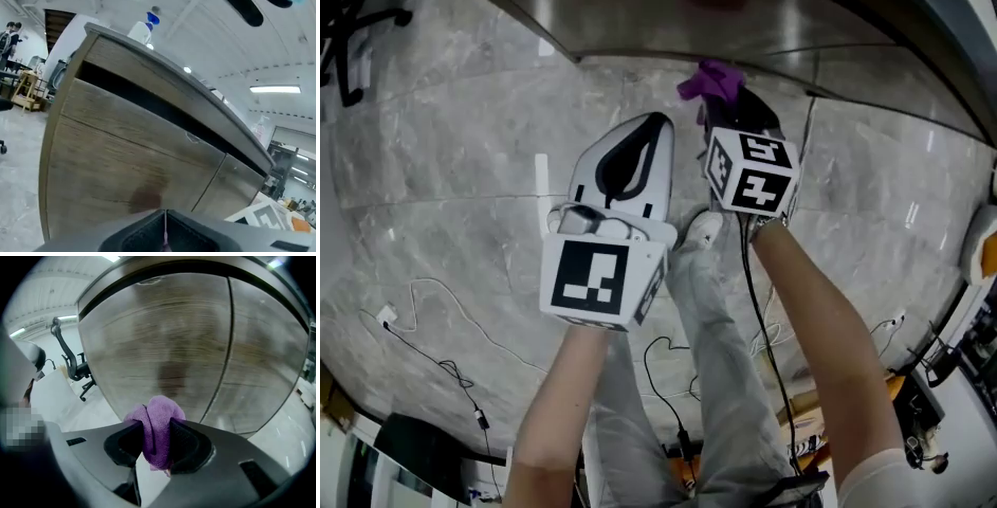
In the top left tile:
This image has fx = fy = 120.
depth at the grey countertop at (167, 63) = 0.197 m.
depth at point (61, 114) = 0.159 m.
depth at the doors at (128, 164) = 0.203 m.
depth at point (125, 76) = 0.185 m.
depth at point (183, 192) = 0.253 m.
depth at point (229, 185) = 0.310 m.
